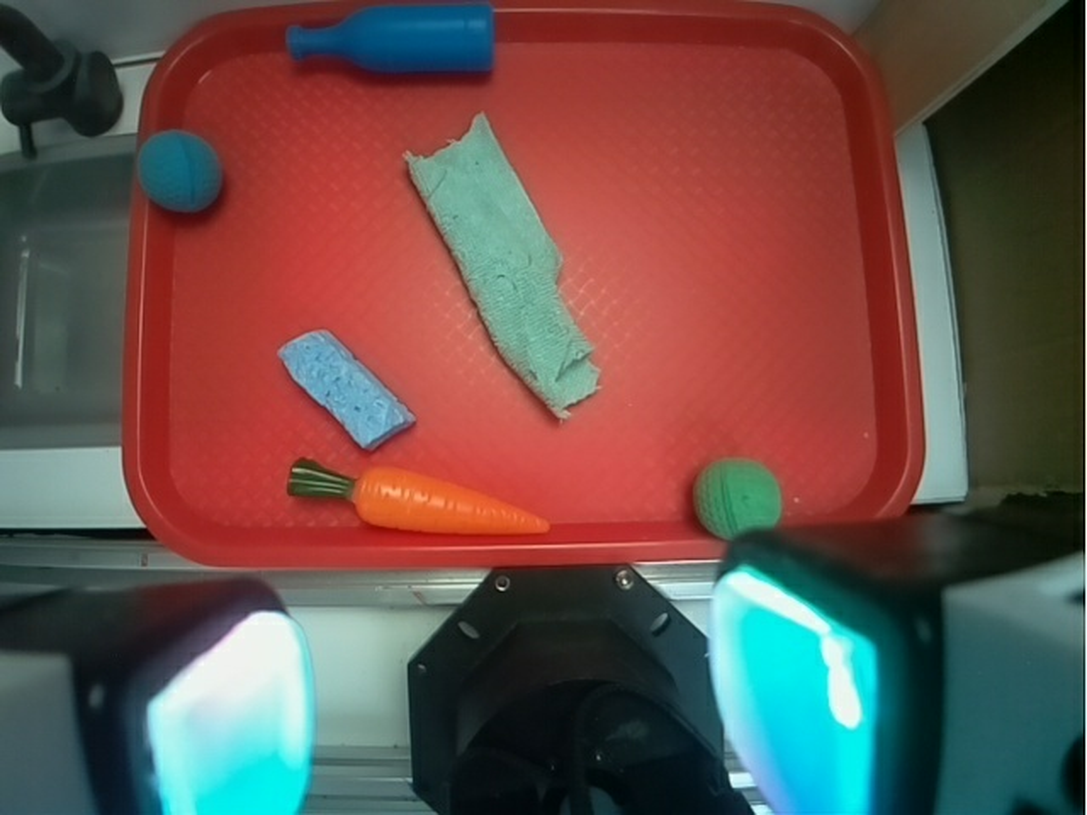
Query: open gripper how much for the blue ball at (182, 170), in cm?
Result: Somewhere near 4.1cm.
Query: distance from camera to the blue ball at (182, 170), in cm?
Result: Approximately 27.2cm.
Query: Work out how far the tray at (763, 255) is from the camera's viewpoint. (Unit: cm)
Result: The camera is 30.6cm from the tray at (763, 255).
Query: How distant is the blue ball at (182, 170) from the tray at (763, 255), in cm?
Result: Roughly 31.0cm in a straight line.
